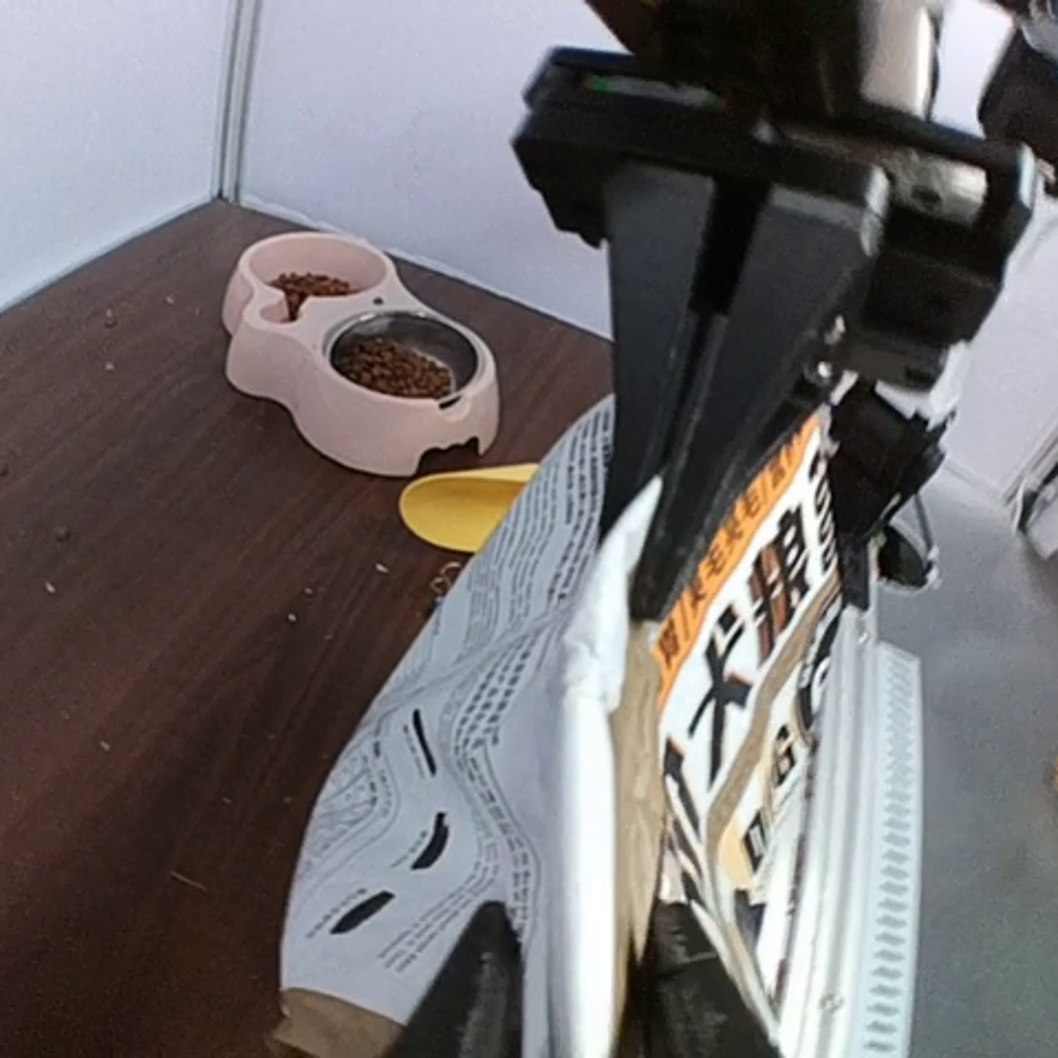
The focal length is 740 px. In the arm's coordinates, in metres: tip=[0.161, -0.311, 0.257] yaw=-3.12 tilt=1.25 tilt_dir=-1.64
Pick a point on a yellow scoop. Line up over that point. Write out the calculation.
Yellow scoop: pixel (457, 508)
Spot straight below the gripper: (584, 936)
Offset right in the image ≈ -0.025 m
Offset up in the image ≈ 0.313 m
Image right, in the arm's axes = (cos(yaw), sin(yaw)) = (cos(-3.12), sin(-3.12)) = (-1.000, -0.022)
Image up, in the arm's axes = (-sin(yaw), cos(yaw)) = (0.022, -1.000)
Move = offset right × image right + offset up × image up = -0.025 × (-1.000, -0.022) + 0.313 × (0.022, -1.000) = (0.032, -0.312) m
Target = tip + move = (0.161, -0.311) + (0.032, -0.312) = (0.193, -0.623) m
Length of the move = √(0.032² + (-0.312)²) = 0.314 m
Lined up already (within 0.02 m)? 0.314 ≥ 0.02, so no
